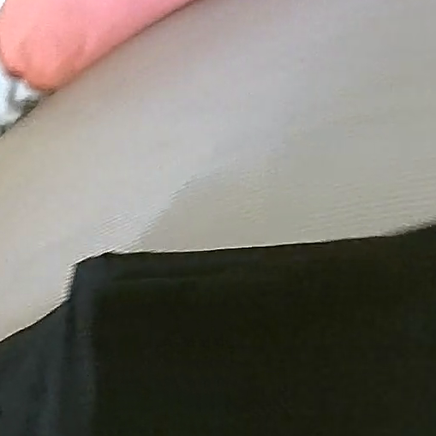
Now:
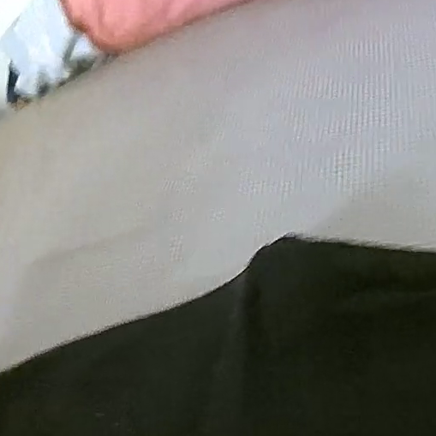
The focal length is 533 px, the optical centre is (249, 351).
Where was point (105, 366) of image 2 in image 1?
out of view
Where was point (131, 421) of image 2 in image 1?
[2, 414]
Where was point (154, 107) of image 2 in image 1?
[66, 143]
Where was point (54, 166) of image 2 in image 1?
out of view
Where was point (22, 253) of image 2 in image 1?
out of view
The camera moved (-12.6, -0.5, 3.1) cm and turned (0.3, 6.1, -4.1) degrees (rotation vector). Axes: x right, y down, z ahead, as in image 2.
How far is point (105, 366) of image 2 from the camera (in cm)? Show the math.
Same point in image 1: out of view, so can't triangulate
Depth by eye ≈ 26.8 cm
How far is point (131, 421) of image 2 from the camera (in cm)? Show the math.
Same point in image 1: (2, 414)
Lens distortion: too large to triangulate
Depth by eye ≈ 24.6 cm
